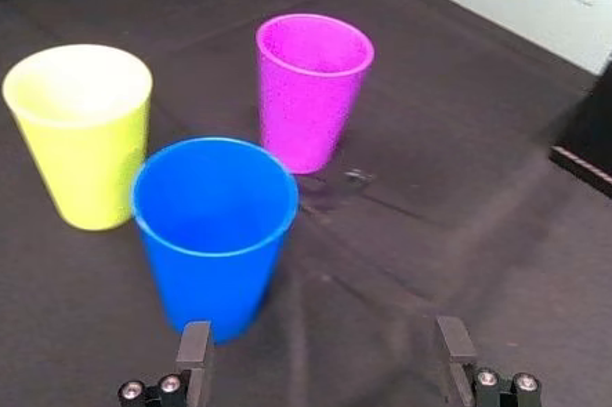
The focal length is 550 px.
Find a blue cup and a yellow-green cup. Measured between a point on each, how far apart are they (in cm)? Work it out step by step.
Blue cup: pixel (214, 197), depth ≈ 25.6 cm
Yellow-green cup: pixel (76, 100), depth ≈ 28.0 cm
Difference across the image ≈ 8.9 cm
Depth difference = 28.0 − 25.6 = 2.4 cm
Straight-line distance = √(difference across the image² + depth difference²) = √(8.9² + 2.4²) = 9.2 cm
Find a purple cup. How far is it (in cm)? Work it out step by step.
Position in the image: (315, 58)
Edges: (315, 15), (315, 170)
Span in the image = 170 − 15 = 155 px
Real span ≈ 9.3 cm
Depth = focal length × real span ÷ span in the image = 550 × 9.3 ÷ 155 = 33.0 cm
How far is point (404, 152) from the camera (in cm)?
36.8
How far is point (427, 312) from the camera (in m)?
0.280
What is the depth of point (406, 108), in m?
0.406
